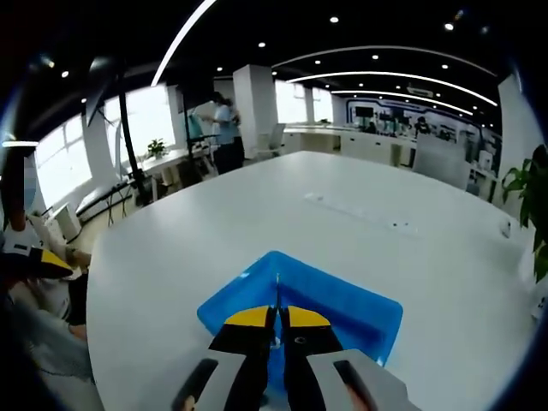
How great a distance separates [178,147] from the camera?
3580mm

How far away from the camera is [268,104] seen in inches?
120.61

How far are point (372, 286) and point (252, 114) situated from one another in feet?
11.195

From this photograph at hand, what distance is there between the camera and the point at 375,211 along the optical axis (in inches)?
15.00

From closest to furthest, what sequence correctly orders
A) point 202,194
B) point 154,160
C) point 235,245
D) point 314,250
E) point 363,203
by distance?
point 314,250 → point 235,245 → point 363,203 → point 202,194 → point 154,160

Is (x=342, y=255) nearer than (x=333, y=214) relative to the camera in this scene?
Yes

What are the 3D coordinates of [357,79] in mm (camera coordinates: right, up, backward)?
(2235, 3831, -3534)

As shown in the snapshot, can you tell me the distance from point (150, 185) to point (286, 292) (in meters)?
2.120

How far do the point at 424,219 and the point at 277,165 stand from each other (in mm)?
613

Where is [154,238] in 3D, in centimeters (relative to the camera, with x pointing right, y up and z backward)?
(-28.3, -4.7, -35.3)

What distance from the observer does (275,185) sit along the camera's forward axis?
560 mm

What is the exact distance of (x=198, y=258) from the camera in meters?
0.291

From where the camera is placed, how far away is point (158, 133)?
3115 mm

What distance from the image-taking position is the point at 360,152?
6.893 feet

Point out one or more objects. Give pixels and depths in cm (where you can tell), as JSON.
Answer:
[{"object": "tweezers", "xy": [278, 290]}, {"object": "container", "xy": [351, 312], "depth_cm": 16.4}]

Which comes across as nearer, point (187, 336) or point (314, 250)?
point (187, 336)

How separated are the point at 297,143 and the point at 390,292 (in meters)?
2.795

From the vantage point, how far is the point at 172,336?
0.530 feet
